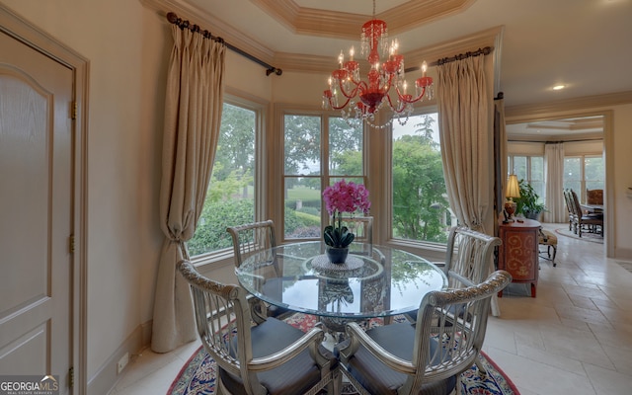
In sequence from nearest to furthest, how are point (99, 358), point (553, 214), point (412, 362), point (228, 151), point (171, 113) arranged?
point (412, 362) < point (99, 358) < point (171, 113) < point (228, 151) < point (553, 214)

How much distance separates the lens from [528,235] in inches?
122

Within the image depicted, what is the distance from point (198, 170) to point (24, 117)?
3.82ft

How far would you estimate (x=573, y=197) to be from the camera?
646 centimetres

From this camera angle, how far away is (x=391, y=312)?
132 cm

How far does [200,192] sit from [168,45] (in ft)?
4.18

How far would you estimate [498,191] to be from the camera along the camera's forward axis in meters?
2.99

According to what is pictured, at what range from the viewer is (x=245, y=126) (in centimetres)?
306

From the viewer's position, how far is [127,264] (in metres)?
1.96

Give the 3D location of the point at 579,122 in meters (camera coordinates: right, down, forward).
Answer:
(6.79, -1.92, 6.73)

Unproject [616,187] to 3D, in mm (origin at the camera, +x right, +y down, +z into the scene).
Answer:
(5406, -186, 4688)

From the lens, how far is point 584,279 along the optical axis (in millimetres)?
3693

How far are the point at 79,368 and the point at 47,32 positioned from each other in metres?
1.81

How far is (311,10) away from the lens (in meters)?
2.65

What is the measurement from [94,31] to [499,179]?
12.7 ft

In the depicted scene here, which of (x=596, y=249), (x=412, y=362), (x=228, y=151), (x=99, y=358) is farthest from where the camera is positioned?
(x=596, y=249)

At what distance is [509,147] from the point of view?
841cm

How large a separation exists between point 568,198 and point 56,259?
32.1 feet

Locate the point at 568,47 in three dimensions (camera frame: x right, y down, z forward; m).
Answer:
(2.86, -1.69, 2.95)

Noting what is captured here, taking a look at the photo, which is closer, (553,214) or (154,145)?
(154,145)

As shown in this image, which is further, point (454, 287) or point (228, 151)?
point (228, 151)

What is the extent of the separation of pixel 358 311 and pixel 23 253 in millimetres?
1600
